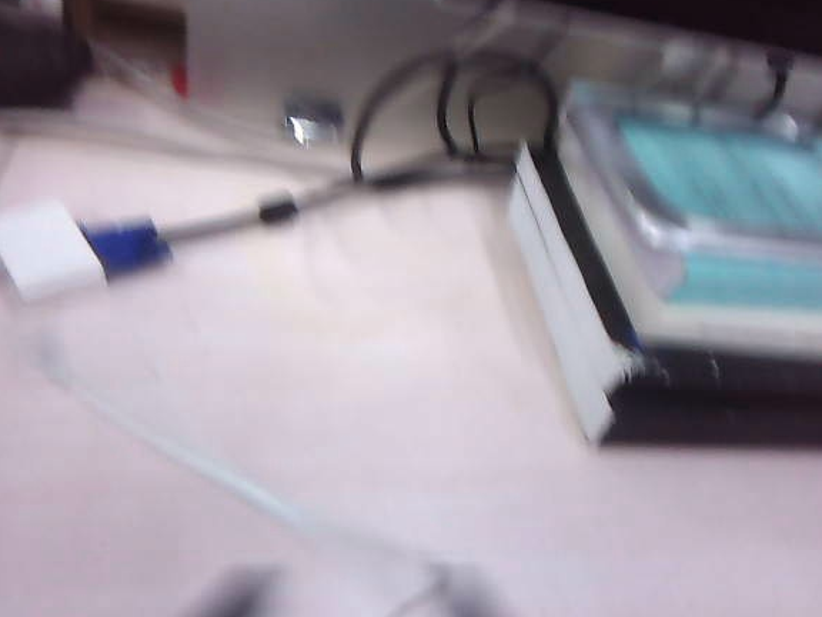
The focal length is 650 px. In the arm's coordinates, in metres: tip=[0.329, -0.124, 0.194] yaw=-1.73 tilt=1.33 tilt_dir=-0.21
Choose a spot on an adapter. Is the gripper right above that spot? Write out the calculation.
Adapter: at (50, 247)
Going straight down, the gripper lands: below the image
Error right in the image ~ -0.155 m
Error up in the image ~ 0.225 m
Image right, in the arm's axes = (cos(yaw), sin(yaw)) = (cos(-1.73), sin(-1.73)) = (-0.159, -0.987)
Image up, in the arm's axes = (-sin(yaw), cos(yaw)) = (0.987, -0.159)
Move = error right * image right + error up * image up = -0.155 * (-0.159, -0.987) + 0.225 * (0.987, -0.159) = (0.247, 0.117) m
New position = tip + move = (0.329, -0.124) + (0.247, 0.117) = (0.576, -0.007) m
Length of the move = sqrt(0.247**2 + 0.117**2) = 0.273 m
Lined up (within 0.02 m)? 0.273 >= 0.02, so no
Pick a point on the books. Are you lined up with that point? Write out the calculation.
Books: at (749, 407)
Going straight down, the gripper lands: below the image
Error right in the image ~ 0.220 m
Error up in the image ~ 0.185 m
Image right, in the arm's axes = (cos(yaw), sin(yaw)) = (cos(-1.73), sin(-1.73)) = (-0.159, -0.987)
Image up, in the arm's axes = (-sin(yaw), cos(yaw)) = (0.987, -0.159)
Move = error right * image right + error up * image up = 0.220 * (-0.159, -0.987) + 0.185 * (0.987, -0.159) = (0.148, -0.247) m
New position = tip + move = (0.329, -0.124) + (0.148, -0.247) = (0.477, -0.371) m
Length of the move = sqrt(0.148**2 + (-0.247)**2) = 0.288 m
Lined up (within 0.02 m)? 0.288 >= 0.02, so no
